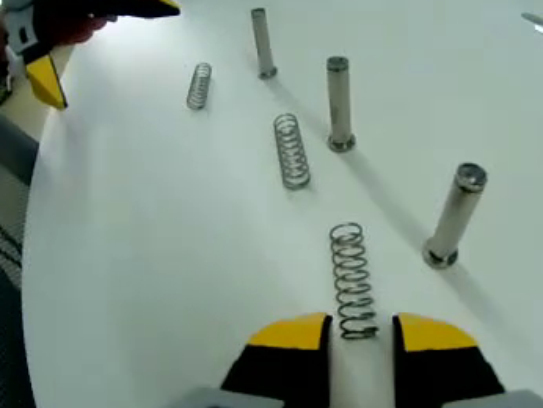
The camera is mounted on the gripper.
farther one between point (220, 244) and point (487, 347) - point (220, 244)
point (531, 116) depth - 0.178 m
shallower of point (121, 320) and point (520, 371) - point (520, 371)
